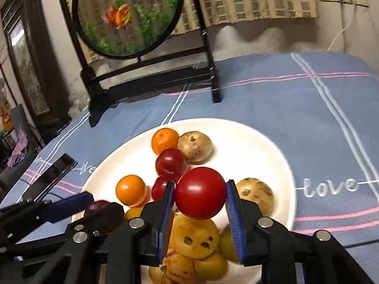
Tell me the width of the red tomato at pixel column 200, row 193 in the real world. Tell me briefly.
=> Approximately 2.9 centimetres.
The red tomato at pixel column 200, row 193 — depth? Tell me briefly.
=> Around 10.3 centimetres.
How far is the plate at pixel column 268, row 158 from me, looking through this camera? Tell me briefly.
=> Around 20.6 centimetres.
